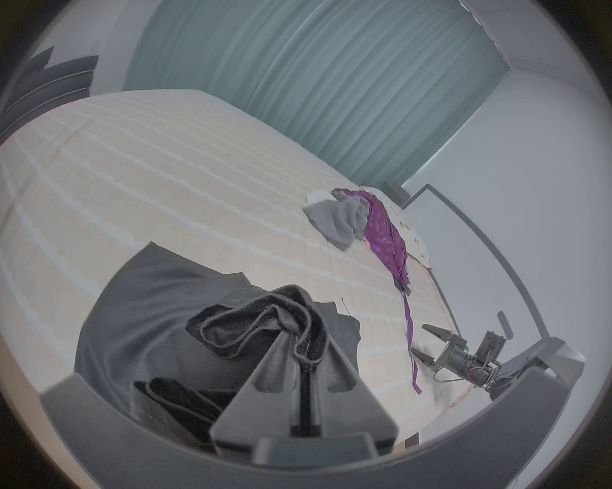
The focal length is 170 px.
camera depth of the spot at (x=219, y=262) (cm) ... 21.9
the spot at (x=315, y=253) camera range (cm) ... 36.4
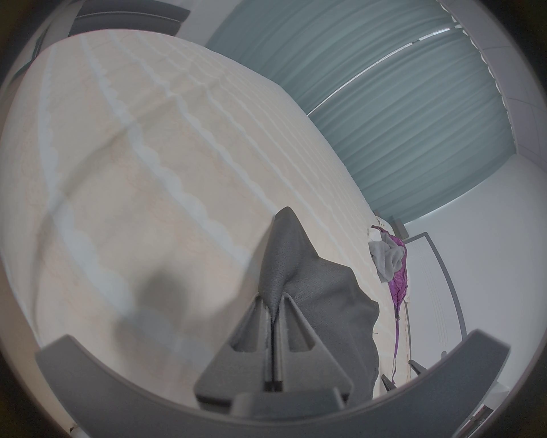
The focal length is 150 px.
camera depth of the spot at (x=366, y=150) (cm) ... 127.1
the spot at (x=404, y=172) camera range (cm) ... 120.4
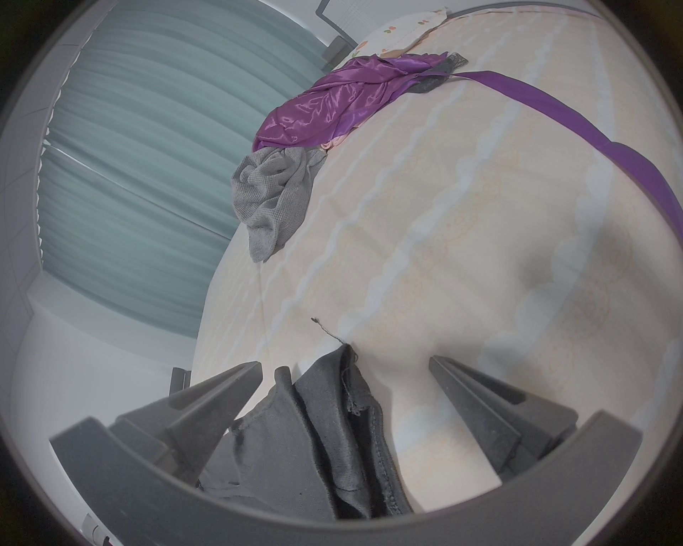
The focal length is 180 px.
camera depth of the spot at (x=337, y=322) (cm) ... 13.3
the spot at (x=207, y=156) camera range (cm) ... 101.6
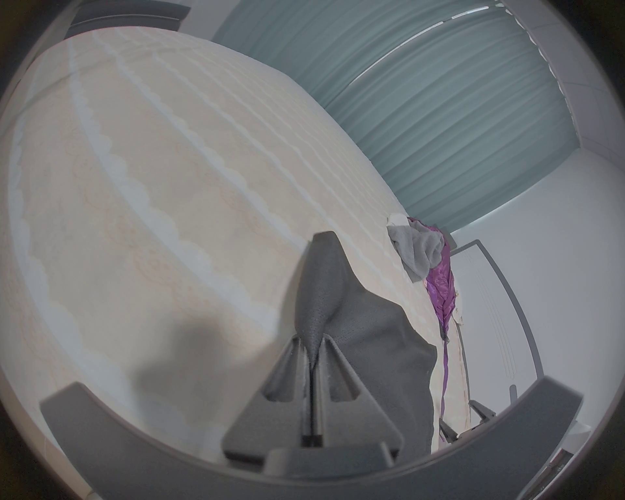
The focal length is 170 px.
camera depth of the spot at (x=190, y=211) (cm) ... 9.6
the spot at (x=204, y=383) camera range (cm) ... 6.1
